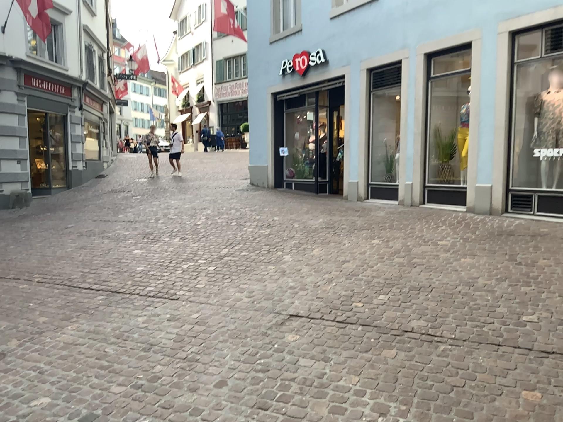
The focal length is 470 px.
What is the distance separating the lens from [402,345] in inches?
124

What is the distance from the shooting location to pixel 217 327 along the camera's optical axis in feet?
12.1

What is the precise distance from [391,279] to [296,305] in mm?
1033

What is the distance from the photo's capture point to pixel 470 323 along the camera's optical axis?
338cm

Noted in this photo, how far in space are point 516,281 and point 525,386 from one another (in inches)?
68.6

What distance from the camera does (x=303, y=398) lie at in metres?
2.62

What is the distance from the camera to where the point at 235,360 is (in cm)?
312

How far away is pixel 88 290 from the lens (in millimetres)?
4875

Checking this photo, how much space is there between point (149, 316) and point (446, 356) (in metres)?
2.41

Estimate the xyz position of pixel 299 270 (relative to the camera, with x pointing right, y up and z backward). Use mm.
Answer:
(235, -623, -4934)

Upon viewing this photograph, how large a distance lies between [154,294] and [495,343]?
119 inches

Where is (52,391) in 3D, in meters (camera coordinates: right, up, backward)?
(-1.38, -1.11, -2.89)

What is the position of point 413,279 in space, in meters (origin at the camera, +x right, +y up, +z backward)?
(1.28, -0.64, -4.39)

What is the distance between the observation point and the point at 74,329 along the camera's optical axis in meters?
3.85

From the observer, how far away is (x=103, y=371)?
3096mm

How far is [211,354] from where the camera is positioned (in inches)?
128
